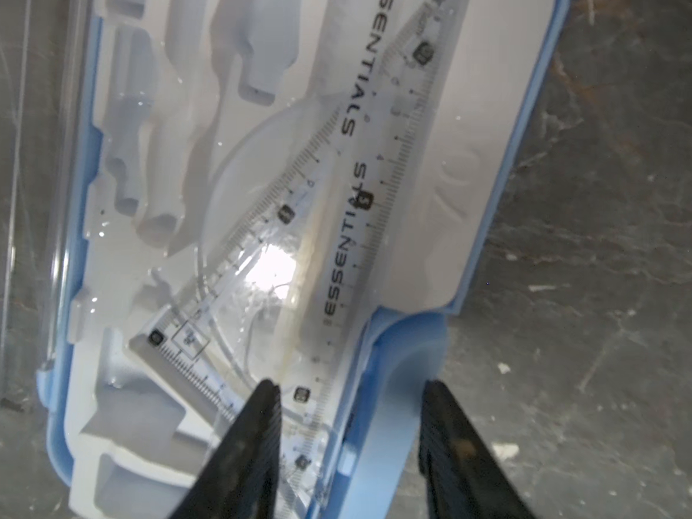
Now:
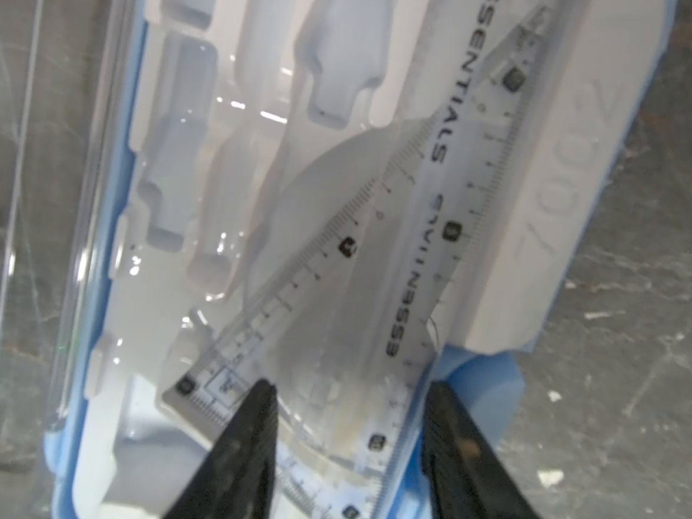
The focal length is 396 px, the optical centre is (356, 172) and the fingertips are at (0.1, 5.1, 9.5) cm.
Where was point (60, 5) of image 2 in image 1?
[44, 8]
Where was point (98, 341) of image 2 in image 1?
[77, 293]
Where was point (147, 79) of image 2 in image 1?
[104, 66]
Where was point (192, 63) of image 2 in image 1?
[141, 51]
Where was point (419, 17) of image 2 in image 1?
[324, 1]
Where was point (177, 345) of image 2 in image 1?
[139, 298]
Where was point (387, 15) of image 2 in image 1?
[298, 0]
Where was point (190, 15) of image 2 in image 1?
[133, 8]
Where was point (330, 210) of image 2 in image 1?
[267, 179]
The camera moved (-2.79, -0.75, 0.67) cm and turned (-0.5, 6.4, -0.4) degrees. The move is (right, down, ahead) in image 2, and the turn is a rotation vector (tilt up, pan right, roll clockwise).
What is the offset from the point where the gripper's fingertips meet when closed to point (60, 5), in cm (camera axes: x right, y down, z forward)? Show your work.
Match in image 1: (44, 8)
Lens distortion: small
With the camera's turn undone = (44, 8) rotated by (0.5, -6.4, 0.4) degrees = (-35, -16)
Disparity in x = -35 - 60 = -95 px
Pixels from centre = -35 - 356 = -391 px
Depth = (focal length * move right - pixels from centre * move ahead) / disparity = (396 * (-2.79) - (-391) * 0.67) / (-95) = (-1104.84 - (-261.97)) / (-95) = -842.87 / (-95) = 8.9 cm
Right of the camera ~ -6.7 cm
Down from the camera ~ -3.5 cm
Offset = (right, down, depth) - fingertips = (-6.7, -3.5, 8.9) - (0.1, 5.1, 9.5) = (-6.8, -8.6, -0.6) cm
Would the fingertips close on that exact spot? no
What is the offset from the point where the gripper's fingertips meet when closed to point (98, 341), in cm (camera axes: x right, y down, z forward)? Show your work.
Match in image 1: (77, 293)
Lens distortion: small
With the camera's turn undone = (77, 293) rotated by (0.5, -6.4, 0.4) degrees = (5, 298)
Disparity in x = 5 - 98 = -93 px
Pixels from centre = 5 - 356 = -351 px
Depth = (focal length * move right - pixels from centre * move ahead) / disparity = (396 * (-2.79) - (-351) * 0.67) / (-93) = (-1104.84 - (-235.17)) / (-93) = -869.67 / (-93) = 9.4 cm
Right of the camera ~ -6.2 cm
Down from the camera ~ 3.7 cm
Offset = (right, down, depth) - fingertips = (-6.2, 3.7, 9.4) - (0.1, 5.1, 9.5) = (-6.3, -1.4, -0.1) cm
Would the fingertips close on that exact spot? no
